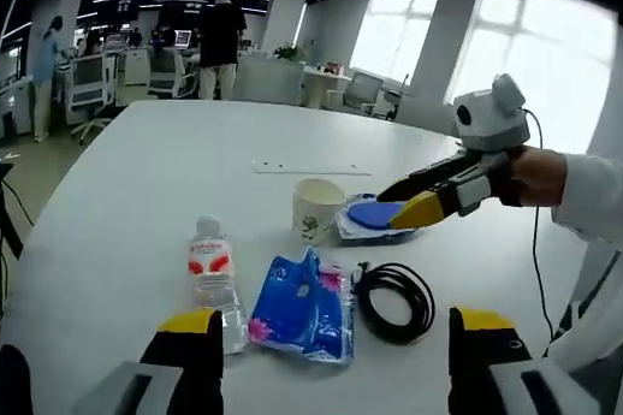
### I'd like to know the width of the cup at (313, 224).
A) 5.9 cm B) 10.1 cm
A) 5.9 cm

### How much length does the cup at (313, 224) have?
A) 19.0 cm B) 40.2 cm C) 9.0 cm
C) 9.0 cm

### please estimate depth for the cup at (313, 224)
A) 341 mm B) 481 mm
A) 341 mm

